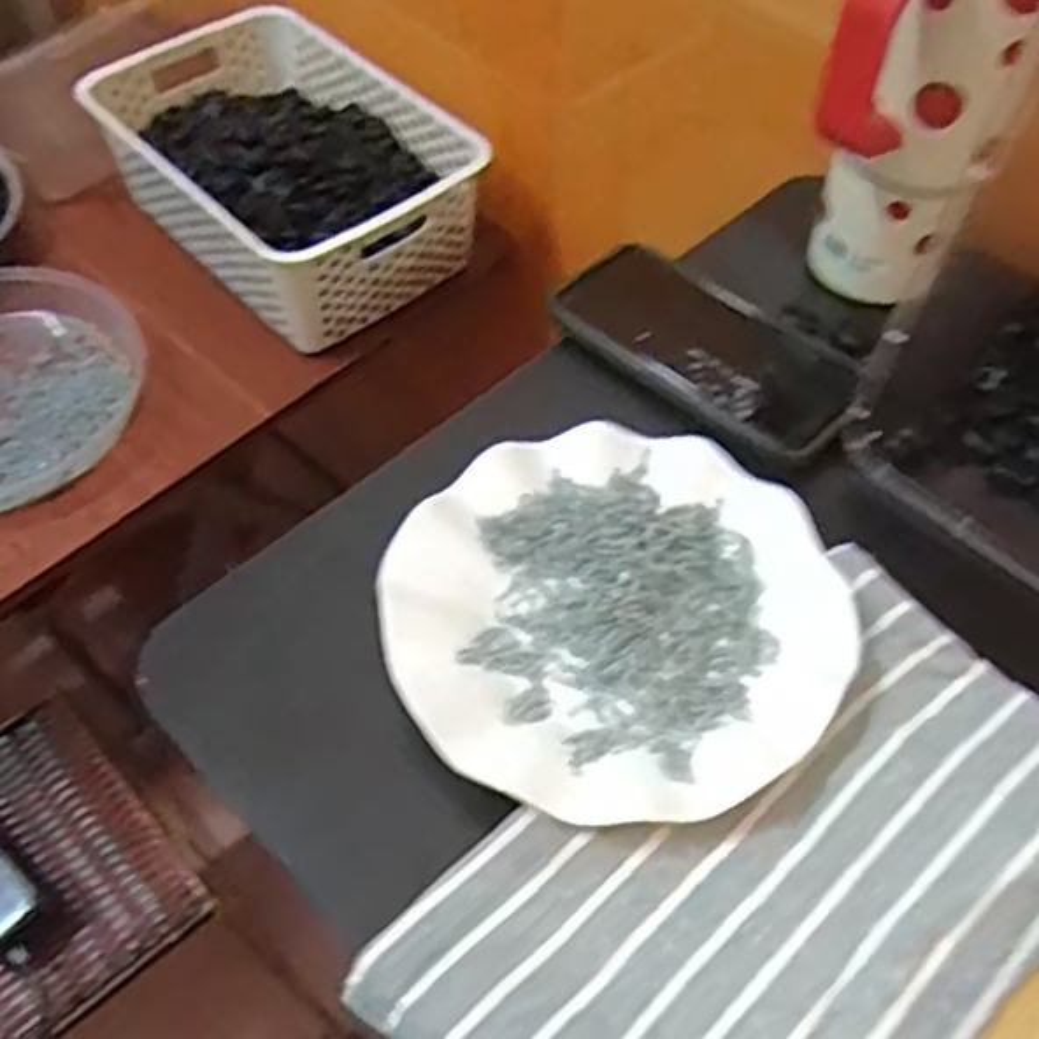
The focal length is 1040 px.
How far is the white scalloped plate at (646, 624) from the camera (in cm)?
42.9
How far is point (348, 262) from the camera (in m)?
0.814
